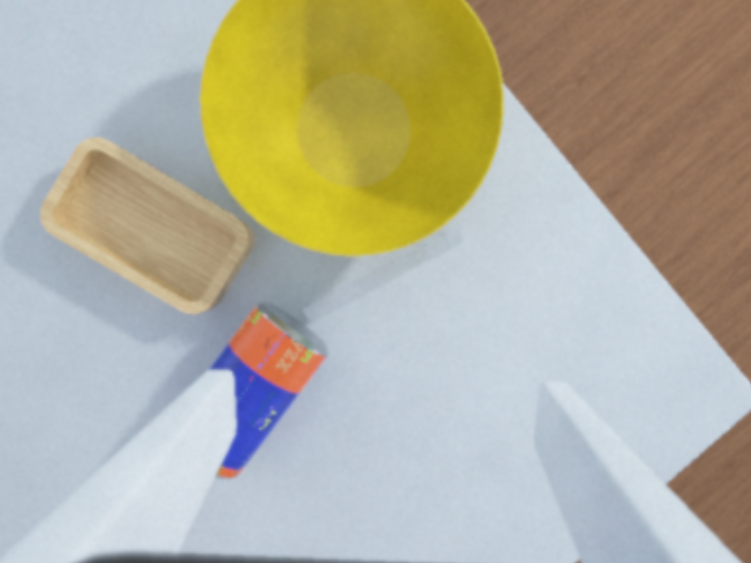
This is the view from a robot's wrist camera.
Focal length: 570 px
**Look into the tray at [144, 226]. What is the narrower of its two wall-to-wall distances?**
6.5 cm

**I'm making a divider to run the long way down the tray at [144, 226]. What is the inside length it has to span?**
12.8 cm

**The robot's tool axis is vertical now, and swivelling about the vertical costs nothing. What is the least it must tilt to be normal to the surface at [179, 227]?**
0°

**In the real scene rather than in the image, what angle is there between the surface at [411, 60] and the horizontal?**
46°

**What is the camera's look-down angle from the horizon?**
88°

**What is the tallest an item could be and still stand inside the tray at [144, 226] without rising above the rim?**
1.9 cm

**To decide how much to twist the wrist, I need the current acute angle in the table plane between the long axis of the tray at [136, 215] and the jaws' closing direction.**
29°

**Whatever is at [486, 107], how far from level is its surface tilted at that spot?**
62°

